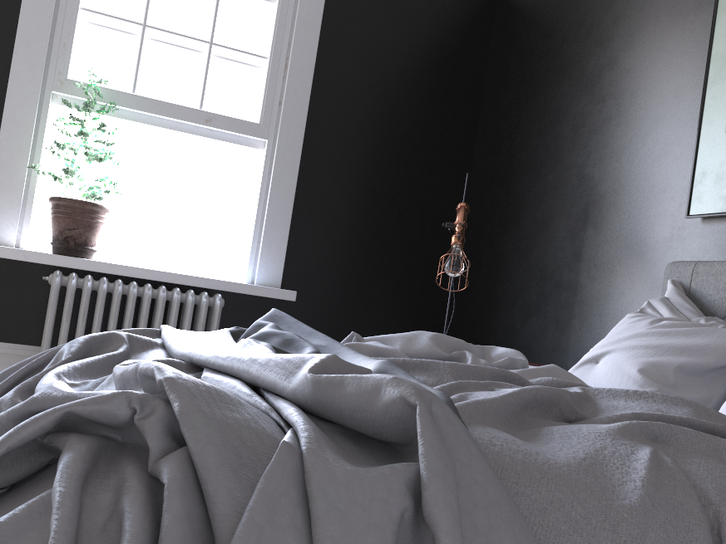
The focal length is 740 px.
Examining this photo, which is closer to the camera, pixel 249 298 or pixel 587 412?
pixel 587 412

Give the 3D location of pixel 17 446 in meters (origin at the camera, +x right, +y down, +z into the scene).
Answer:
(-0.47, 0.24, 1.00)

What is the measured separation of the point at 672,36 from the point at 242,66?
2.68 metres

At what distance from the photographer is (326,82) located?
17.4 feet

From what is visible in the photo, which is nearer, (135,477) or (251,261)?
(135,477)

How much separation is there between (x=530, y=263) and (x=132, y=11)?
302cm

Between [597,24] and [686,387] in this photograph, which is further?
[597,24]

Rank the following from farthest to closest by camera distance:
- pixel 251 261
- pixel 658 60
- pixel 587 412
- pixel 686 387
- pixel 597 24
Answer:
pixel 251 261
pixel 597 24
pixel 658 60
pixel 686 387
pixel 587 412

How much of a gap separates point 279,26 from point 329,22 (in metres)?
0.42

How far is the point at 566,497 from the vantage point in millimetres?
1174

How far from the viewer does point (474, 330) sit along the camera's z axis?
17.3 feet

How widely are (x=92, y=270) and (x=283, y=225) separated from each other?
49.9 inches

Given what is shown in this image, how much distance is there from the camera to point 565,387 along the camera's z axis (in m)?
2.18

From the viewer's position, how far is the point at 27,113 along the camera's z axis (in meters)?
4.49

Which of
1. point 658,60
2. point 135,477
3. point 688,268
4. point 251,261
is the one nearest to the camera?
point 135,477

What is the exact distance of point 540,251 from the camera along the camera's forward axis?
4.67 meters

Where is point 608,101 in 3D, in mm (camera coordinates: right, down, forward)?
(1421, -987, 4276)

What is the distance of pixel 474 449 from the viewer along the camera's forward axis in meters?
1.06

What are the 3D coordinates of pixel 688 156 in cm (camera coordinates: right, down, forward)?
(160, -57, 362)

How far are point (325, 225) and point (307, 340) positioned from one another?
3.18 metres

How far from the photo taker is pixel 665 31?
392 cm

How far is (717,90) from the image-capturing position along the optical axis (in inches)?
136

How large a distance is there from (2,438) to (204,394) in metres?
0.27
